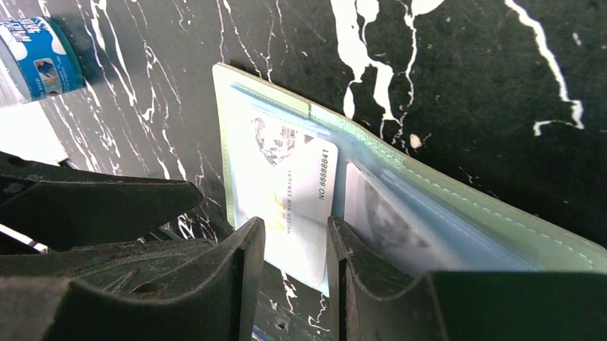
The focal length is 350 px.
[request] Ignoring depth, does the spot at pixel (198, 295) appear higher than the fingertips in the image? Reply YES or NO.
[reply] NO.
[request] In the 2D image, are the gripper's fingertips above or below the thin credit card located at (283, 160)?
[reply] Below.
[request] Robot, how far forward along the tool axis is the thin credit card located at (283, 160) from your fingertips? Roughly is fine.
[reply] Approximately 3 centimeters.
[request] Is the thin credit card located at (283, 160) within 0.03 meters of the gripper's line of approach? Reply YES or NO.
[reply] YES.
